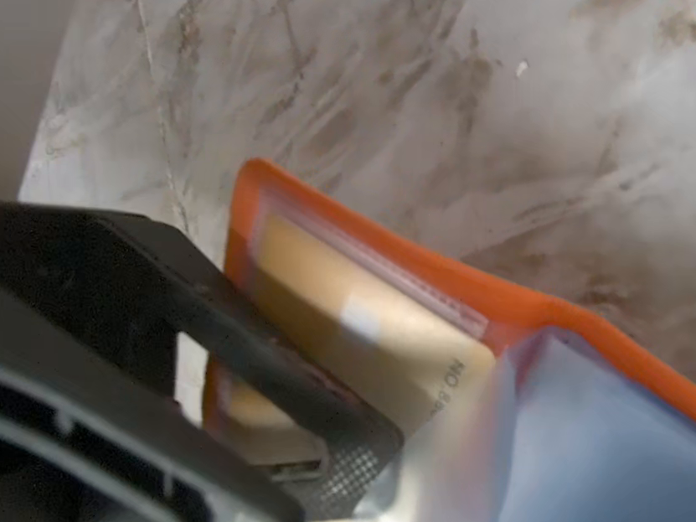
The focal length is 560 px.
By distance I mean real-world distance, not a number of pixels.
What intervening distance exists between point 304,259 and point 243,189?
2.3cm

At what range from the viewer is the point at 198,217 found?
0.848ft

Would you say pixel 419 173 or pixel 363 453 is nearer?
pixel 363 453

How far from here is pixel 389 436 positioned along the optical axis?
9.8 cm

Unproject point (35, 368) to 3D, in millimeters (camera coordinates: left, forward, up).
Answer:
(36, 78, -13)

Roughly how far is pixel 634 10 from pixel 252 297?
3.84 inches

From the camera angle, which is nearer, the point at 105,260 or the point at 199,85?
the point at 105,260

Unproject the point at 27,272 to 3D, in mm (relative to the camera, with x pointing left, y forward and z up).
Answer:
(58, 125, -3)

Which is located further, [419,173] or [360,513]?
[419,173]

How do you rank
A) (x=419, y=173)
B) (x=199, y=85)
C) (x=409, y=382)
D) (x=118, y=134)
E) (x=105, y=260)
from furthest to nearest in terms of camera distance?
(x=118, y=134)
(x=199, y=85)
(x=419, y=173)
(x=105, y=260)
(x=409, y=382)

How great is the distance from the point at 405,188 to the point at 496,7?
1.92 inches

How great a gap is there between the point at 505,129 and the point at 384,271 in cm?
5.4

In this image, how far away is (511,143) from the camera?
0.135 metres

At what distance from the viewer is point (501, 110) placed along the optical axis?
139mm

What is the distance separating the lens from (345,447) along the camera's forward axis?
101mm

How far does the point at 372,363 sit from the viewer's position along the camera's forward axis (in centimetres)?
10.5

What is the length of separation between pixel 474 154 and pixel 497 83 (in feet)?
0.055

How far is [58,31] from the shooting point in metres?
0.131

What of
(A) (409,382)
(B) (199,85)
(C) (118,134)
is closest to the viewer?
(A) (409,382)

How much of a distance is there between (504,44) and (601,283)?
6.2 centimetres

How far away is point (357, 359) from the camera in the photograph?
10.8cm

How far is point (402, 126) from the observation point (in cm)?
16.6

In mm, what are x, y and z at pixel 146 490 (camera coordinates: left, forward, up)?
(24, 75, -27)
